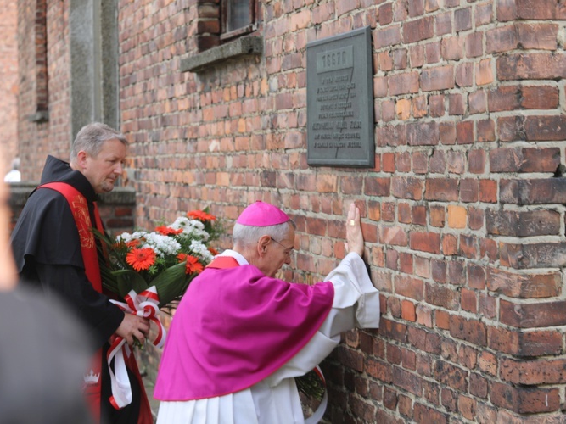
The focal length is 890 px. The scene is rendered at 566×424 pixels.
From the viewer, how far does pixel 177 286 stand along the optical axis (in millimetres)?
4421

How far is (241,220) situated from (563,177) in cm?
147

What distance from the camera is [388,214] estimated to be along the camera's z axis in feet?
11.9

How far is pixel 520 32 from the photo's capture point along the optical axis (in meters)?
2.85

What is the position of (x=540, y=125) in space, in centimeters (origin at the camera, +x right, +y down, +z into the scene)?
(83, -28, 286)

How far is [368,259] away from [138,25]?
394 cm

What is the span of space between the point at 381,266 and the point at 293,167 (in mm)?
977

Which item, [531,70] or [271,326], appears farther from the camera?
[271,326]

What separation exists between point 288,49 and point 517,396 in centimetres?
225

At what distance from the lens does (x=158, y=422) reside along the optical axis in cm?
383

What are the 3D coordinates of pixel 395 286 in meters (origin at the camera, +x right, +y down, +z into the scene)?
(0.45, 0.30, 3.60)

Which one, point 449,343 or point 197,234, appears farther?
point 197,234

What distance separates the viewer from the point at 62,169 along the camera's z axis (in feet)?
14.4

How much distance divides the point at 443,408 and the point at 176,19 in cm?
379

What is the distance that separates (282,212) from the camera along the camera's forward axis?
3.89 m

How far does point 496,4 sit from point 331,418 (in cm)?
216

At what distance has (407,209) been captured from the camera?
3.47 meters

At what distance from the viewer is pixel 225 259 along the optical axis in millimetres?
3738

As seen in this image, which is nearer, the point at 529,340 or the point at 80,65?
the point at 529,340

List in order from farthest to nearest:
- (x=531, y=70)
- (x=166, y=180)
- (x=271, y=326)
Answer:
(x=166, y=180)
(x=271, y=326)
(x=531, y=70)

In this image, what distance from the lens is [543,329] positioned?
9.52ft

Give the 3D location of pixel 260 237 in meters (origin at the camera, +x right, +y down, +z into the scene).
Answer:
(-0.10, 0.11, 3.78)

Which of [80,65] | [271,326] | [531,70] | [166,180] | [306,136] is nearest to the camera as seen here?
[531,70]
